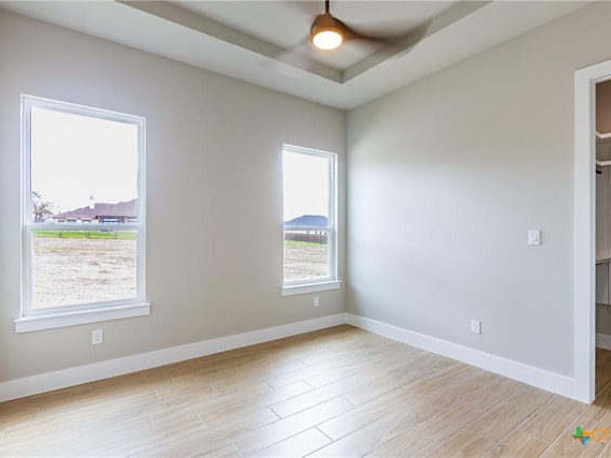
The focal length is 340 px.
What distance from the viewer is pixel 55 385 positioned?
2.73 metres

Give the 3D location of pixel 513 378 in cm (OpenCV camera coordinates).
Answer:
(176, 126, 277)

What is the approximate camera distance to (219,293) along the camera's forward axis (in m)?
3.54

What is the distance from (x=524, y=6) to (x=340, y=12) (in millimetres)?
1359

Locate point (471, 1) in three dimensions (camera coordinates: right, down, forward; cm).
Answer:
(123, -168, 244)

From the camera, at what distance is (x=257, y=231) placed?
150 inches

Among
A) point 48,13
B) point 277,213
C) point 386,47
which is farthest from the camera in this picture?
point 277,213

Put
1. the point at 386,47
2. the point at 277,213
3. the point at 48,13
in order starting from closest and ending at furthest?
the point at 48,13
the point at 386,47
the point at 277,213

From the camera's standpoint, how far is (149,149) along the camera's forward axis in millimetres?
3158

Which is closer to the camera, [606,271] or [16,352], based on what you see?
[16,352]

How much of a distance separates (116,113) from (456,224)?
129 inches

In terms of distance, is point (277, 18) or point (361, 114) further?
point (361, 114)

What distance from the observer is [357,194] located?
4.41 metres

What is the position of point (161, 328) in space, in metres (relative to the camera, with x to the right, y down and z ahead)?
(-1.34, 0.93, 3.21)

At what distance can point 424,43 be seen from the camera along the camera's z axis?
9.49 feet

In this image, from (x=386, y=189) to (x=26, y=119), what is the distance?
339 cm

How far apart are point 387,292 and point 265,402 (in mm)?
2032

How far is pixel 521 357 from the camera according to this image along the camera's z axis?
275 centimetres

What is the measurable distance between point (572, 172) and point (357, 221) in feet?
7.86

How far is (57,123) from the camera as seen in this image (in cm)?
283

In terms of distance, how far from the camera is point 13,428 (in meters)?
2.22

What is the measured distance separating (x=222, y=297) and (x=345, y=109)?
287cm
